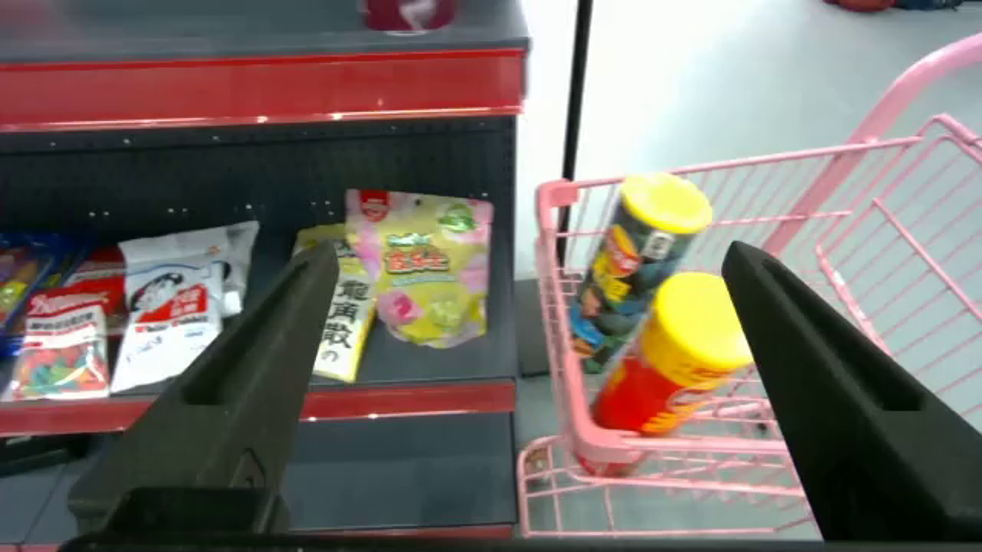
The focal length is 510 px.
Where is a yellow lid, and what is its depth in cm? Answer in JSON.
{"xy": [663, 198], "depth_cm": 39.1}
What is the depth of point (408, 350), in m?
0.67
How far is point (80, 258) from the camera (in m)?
0.78
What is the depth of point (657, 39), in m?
2.41
